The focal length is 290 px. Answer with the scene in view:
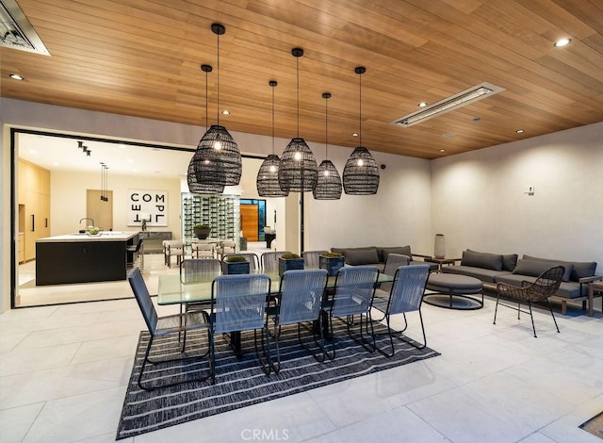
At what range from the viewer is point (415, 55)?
2762 millimetres

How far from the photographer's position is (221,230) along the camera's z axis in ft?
36.6

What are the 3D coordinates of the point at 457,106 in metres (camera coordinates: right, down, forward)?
(2.05, -1.52, 3.87)

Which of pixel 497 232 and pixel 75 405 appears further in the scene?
pixel 497 232

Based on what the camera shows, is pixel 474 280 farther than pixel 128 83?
Yes

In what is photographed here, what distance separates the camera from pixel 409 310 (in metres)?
3.09

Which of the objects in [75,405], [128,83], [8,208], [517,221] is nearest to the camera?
[75,405]

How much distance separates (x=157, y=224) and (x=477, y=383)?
37.3 feet

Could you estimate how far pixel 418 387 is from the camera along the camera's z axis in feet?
7.95

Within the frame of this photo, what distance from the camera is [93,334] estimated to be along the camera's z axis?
11.3 ft

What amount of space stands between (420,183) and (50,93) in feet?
23.5

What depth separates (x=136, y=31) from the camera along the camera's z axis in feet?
7.92

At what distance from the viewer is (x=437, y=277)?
192 inches

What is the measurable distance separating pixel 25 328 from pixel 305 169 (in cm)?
387

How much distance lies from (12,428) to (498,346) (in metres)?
4.24

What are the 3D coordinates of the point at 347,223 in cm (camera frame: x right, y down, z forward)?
(99, 5, 638)

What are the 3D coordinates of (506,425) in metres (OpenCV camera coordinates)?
(1.38, 1.38, 1.99)

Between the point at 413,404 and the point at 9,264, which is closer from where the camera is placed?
the point at 413,404

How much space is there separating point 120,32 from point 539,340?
5.20 m

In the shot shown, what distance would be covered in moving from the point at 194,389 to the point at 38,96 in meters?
4.12

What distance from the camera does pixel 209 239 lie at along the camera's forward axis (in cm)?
980

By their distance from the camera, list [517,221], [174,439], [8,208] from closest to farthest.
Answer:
1. [174,439]
2. [8,208]
3. [517,221]

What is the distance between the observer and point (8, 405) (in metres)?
2.15
